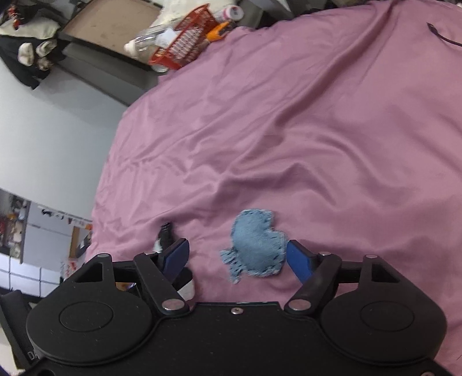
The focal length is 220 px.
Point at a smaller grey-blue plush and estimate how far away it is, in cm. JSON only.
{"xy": [257, 252], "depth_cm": 17.5}
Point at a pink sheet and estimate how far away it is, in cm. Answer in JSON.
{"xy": [328, 120], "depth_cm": 18.0}
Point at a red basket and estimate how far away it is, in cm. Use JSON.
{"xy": [199, 22], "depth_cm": 40.3}
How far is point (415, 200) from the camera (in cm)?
11.8
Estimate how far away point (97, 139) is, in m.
1.29
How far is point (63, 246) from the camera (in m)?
1.89
